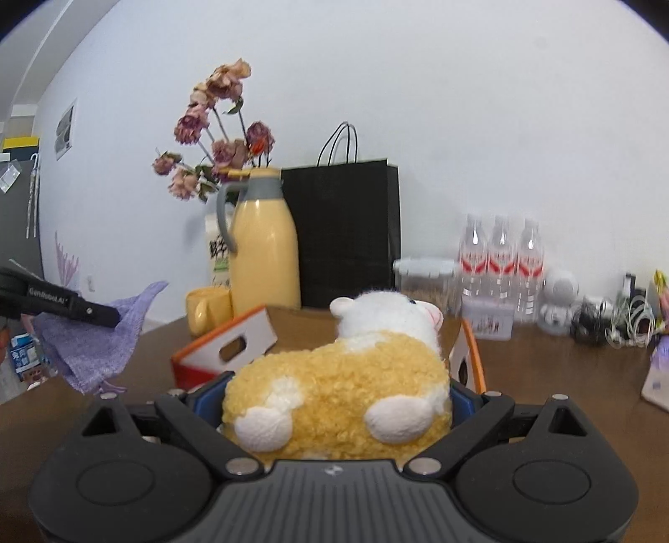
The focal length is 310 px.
Is the distance from the camera to the plastic container at x=427, y=276 greater than the distance to the point at x=96, y=167? Reply YES or NO.

NO

At what distance from the camera does the point at x=239, y=252 appear?

About 21.4 inches

Which one is closer to the lens, the point at x=377, y=397 or the point at x=491, y=383, in this image?

The point at x=377, y=397

